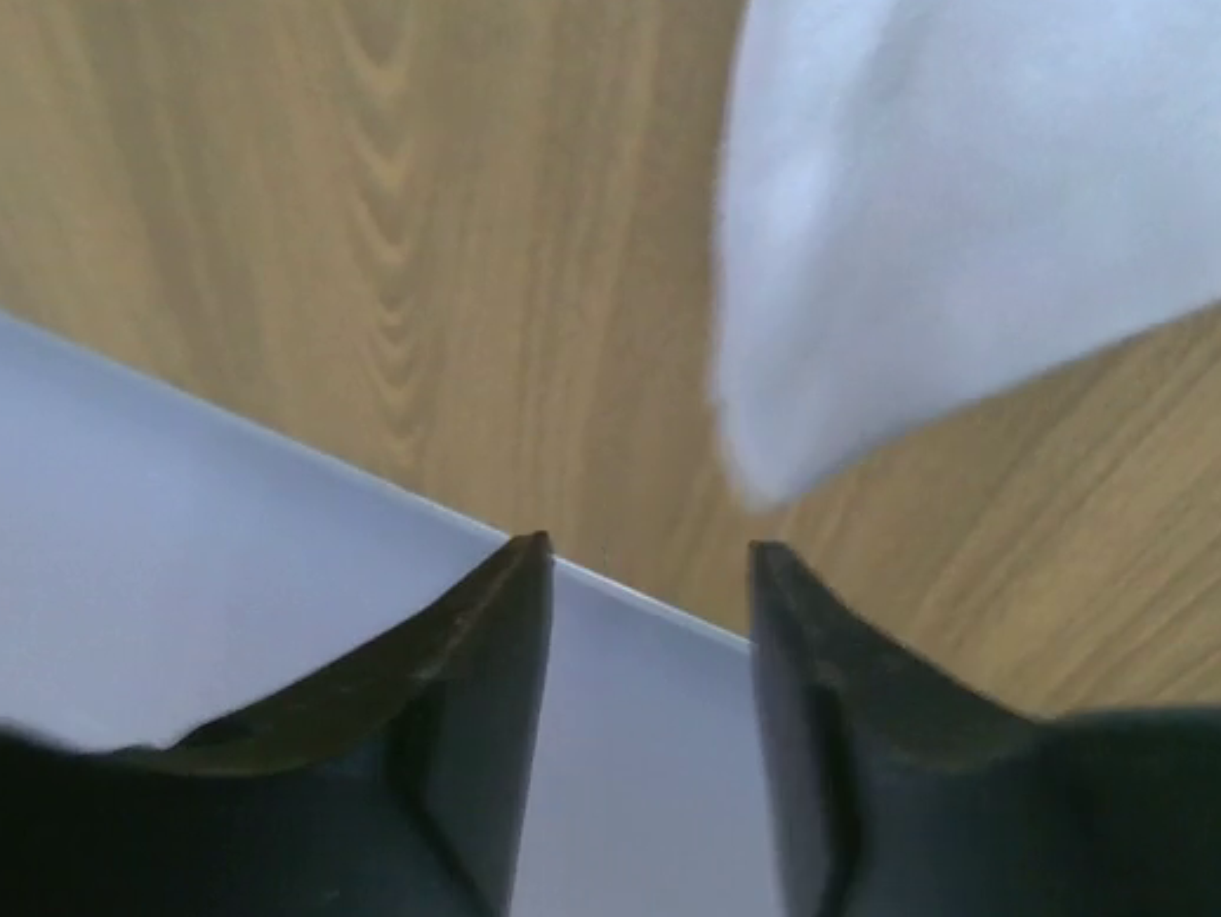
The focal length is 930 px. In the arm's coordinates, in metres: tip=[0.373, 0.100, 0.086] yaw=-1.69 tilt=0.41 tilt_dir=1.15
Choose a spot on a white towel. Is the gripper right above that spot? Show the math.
White towel: pixel (1052, 107)
Going straight down, the gripper lands at: (780, 316)
Error right in the picture ≈ 0.042 m
Error up in the picture ≈ 0.051 m
Picture right, in the arm's axes = (cos(yaw), sin(yaw)) = (cos(-1.69), sin(-1.69)) = (-0.119, -0.993)
Picture up, in the arm's axes = (-sin(yaw), cos(yaw)) = (0.993, -0.119)
Move = error right × picture right + error up × picture up = 0.042 × (-0.119, -0.993) + 0.051 × (0.993, -0.119) = (0.046, -0.048) m
Target = tip + move = (0.373, 0.100) + (0.046, -0.048) = (0.419, 0.052) m
Length of the move = √(0.046² + (-0.048)²) = 0.066 m
Lined up (within 0.02 m)? 0.066 ≥ 0.02, so no
